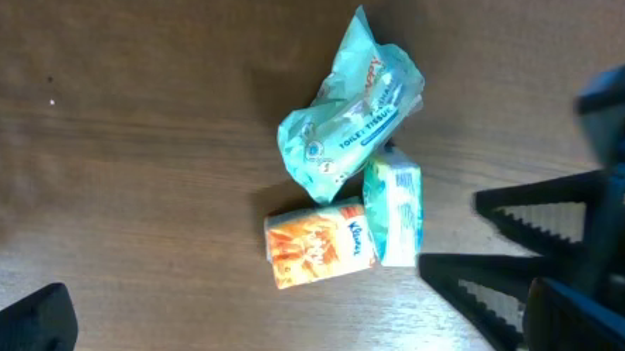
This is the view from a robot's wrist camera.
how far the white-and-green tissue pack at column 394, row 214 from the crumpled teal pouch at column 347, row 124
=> About 6.8 cm, straight-line.
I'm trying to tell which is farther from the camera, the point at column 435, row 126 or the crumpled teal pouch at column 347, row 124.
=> Farther: the point at column 435, row 126
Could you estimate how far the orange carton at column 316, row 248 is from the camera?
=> 33.7 cm, roughly.
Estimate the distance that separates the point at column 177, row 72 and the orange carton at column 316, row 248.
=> Somewhere around 15.9 cm.
